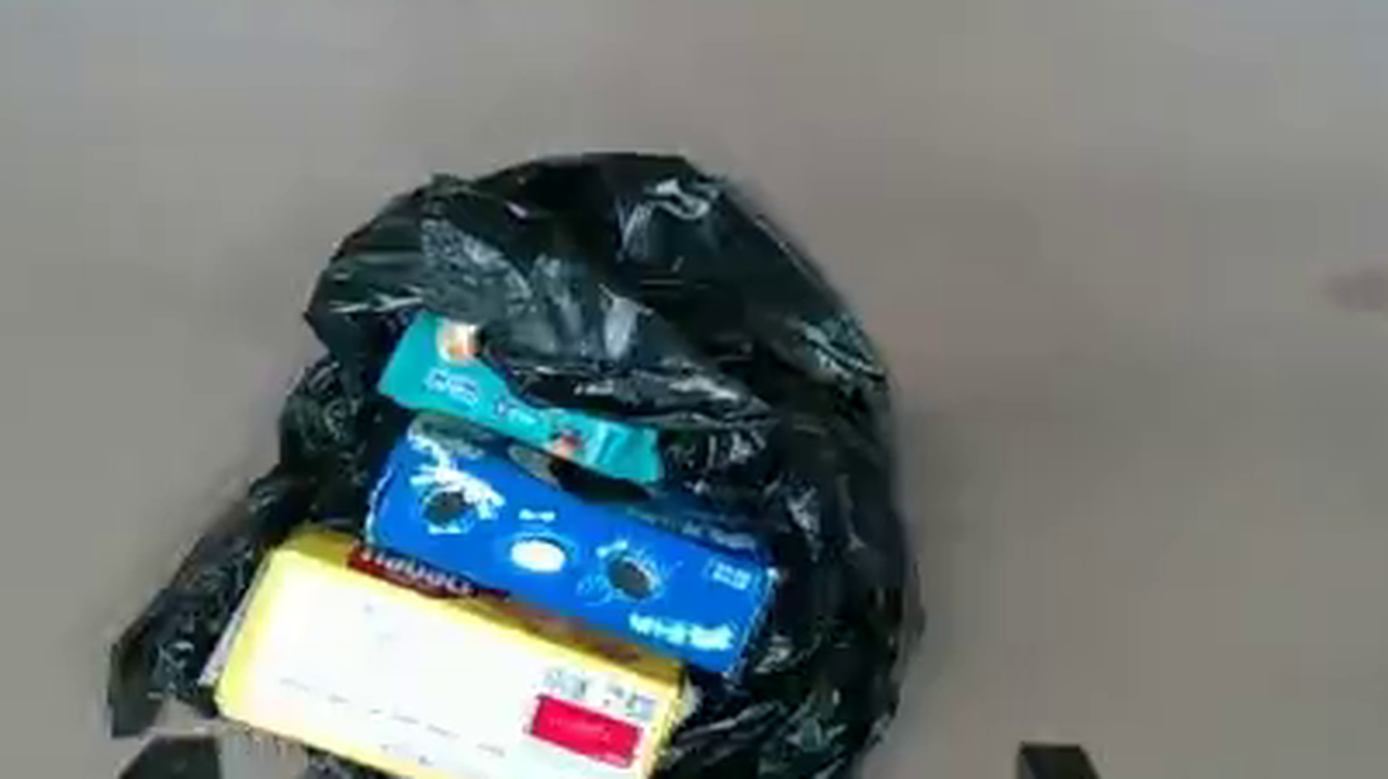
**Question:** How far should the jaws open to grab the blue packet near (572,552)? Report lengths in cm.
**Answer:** 5.6 cm.

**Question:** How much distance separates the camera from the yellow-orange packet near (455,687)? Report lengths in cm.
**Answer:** 62.9 cm.

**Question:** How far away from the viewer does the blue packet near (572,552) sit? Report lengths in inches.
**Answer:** 23.2 in.

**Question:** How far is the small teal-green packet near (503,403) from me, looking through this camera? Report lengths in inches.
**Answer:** 22.1 in.

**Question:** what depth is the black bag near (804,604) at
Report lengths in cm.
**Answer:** 63.7 cm.

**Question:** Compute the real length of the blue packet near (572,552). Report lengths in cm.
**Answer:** 17.7 cm.

